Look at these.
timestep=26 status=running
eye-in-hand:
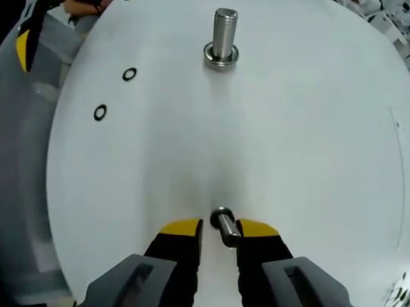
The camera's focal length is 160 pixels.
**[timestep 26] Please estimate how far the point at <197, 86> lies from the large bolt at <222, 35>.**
approx. 5.7 centimetres

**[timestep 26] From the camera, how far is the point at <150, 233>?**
approx. 12.8 centimetres

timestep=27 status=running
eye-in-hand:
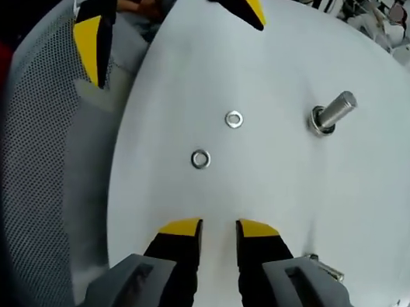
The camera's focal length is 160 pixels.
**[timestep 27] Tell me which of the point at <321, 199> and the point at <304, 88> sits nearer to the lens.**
the point at <321, 199>

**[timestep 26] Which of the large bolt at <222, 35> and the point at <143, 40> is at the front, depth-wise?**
the large bolt at <222, 35>

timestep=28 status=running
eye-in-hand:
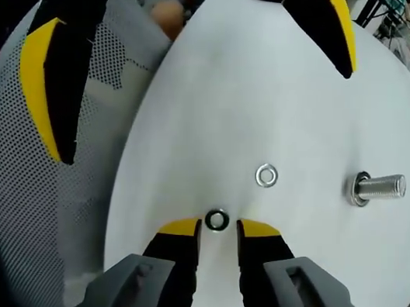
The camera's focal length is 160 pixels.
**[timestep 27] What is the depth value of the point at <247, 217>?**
approx. 14.5 centimetres

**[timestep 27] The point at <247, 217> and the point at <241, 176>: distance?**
approx. 4.0 centimetres

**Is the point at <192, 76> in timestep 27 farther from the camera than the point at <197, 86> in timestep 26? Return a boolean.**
true

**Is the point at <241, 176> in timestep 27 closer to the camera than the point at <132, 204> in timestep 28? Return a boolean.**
false

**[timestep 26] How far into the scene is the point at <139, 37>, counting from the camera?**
approx. 17.2 centimetres

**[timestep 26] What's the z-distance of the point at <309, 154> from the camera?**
approx. 13.8 centimetres

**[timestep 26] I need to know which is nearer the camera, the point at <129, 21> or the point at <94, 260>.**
the point at <94, 260>

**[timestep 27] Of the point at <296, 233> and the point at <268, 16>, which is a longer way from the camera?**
the point at <268, 16>

